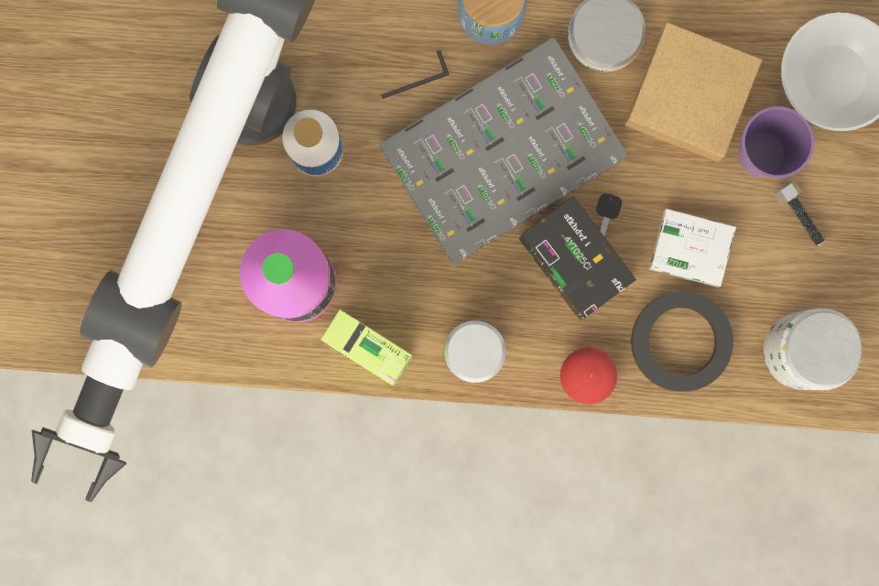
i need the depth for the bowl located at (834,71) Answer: Approx. 238 centimeters.
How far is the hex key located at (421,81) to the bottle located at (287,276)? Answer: Approx. 41 centimeters.
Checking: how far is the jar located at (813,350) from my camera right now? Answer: Approx. 223 centimeters.
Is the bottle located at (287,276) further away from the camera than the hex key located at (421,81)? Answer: No.
